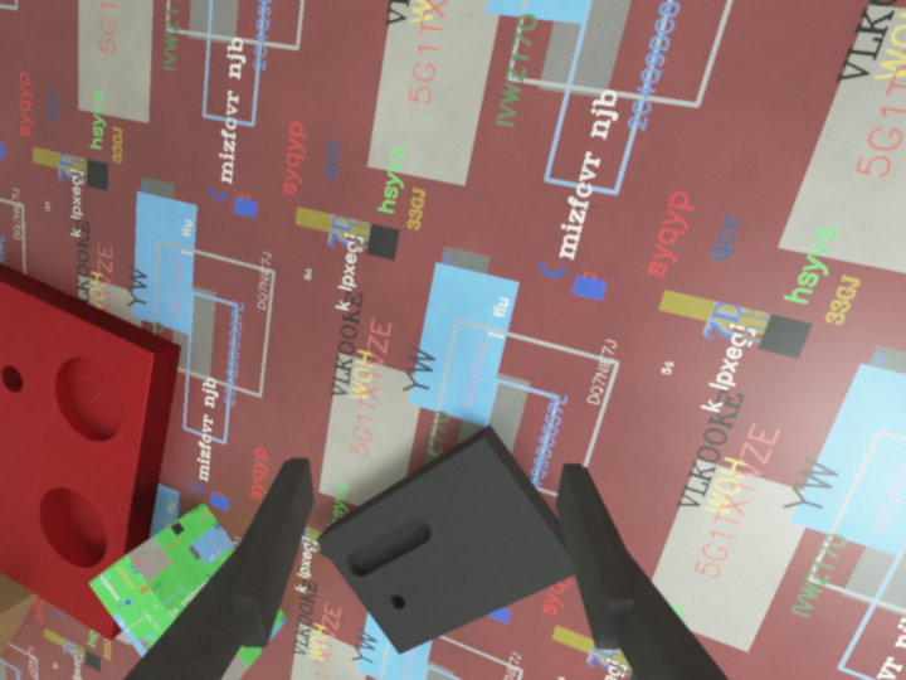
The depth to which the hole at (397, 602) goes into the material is 0.2 in.
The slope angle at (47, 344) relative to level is 0 deg.
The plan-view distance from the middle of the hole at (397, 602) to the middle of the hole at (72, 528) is 8.0 in.
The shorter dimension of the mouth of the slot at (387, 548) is 0.5 in.
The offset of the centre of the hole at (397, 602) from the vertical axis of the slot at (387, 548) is 1.1 in.
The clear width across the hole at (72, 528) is 2.0 in.
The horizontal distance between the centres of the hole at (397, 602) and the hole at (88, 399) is 7.7 in.
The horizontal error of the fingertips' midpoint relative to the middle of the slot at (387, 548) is 3.4 in.
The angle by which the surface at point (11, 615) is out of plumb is 1 deg.
